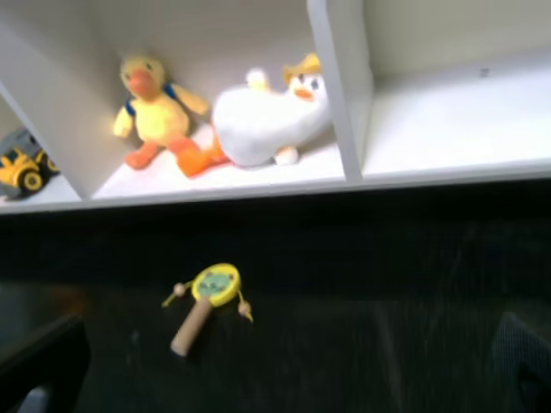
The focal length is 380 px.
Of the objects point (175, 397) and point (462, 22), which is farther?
point (462, 22)

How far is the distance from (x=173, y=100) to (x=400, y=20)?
27.5 cm

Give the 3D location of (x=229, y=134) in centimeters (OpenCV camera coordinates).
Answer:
(-4.4, -6.7, 35.2)

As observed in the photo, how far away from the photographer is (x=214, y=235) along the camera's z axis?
1.505 ft

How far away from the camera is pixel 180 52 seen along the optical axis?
1.516ft

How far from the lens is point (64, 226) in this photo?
59.4 centimetres

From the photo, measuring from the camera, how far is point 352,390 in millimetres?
271

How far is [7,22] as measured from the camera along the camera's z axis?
355mm

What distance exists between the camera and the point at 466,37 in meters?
0.407

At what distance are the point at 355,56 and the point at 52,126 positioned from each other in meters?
0.317

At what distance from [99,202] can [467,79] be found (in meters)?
0.422

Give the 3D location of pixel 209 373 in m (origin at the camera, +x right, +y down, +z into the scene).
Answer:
(-0.056, 0.142, 0.316)

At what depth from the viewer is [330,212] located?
42.7 cm

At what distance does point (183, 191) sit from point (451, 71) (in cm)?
31.7

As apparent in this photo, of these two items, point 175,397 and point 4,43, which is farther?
point 4,43

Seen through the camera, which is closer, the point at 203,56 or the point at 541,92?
the point at 541,92

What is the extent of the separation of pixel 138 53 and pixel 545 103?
443 millimetres

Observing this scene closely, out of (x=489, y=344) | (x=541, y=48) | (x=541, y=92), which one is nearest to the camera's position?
(x=489, y=344)

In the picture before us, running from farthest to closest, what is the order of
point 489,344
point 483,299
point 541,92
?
point 541,92, point 483,299, point 489,344

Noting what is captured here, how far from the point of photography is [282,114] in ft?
1.079

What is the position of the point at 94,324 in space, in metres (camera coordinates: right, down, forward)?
(-0.197, 0.128, 0.402)

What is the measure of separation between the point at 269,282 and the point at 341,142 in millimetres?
159

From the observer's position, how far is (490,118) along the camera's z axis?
0.326 meters
